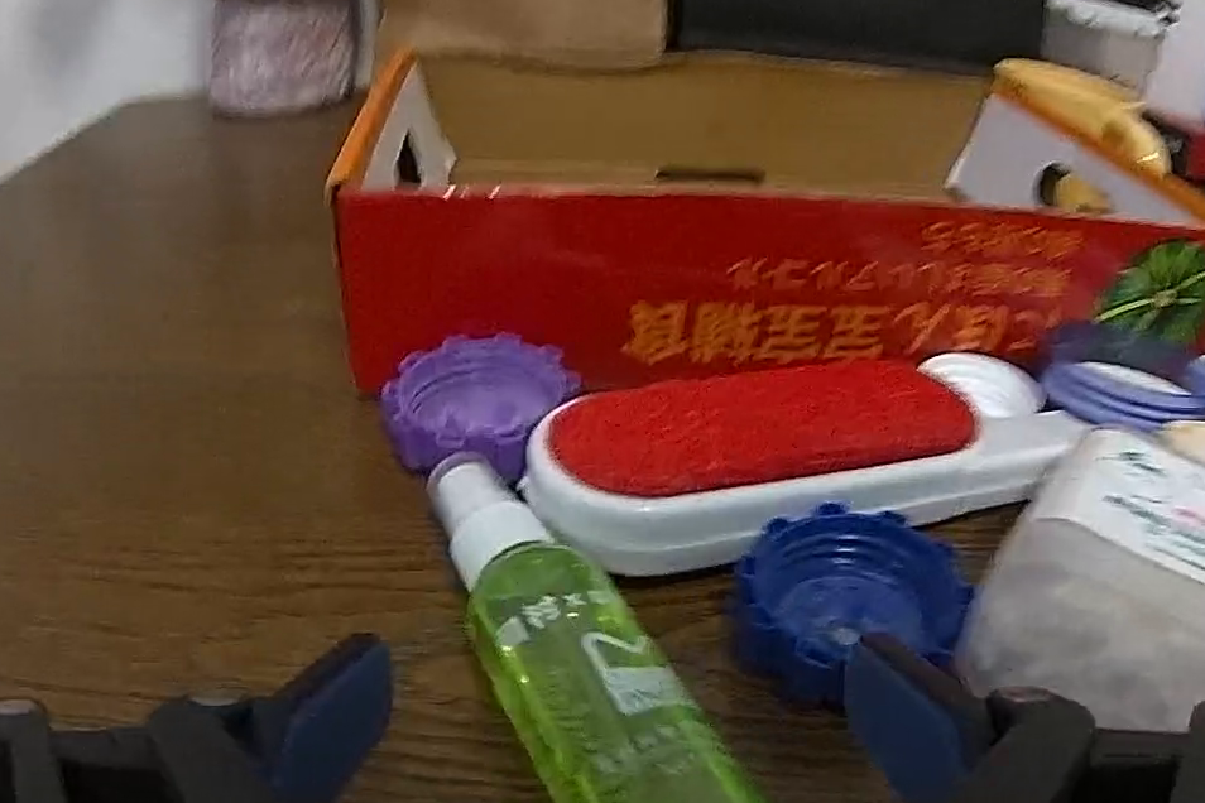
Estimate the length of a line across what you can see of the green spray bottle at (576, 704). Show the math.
Actual size ≈ 3.1 cm
Edge pixels: (523, 742), (657, 647)
Size in pixels = √((657 - 523)² + (742 - 647)²) = 164 px
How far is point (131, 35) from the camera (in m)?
0.67
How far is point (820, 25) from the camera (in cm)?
57.5
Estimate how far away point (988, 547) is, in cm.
24.9
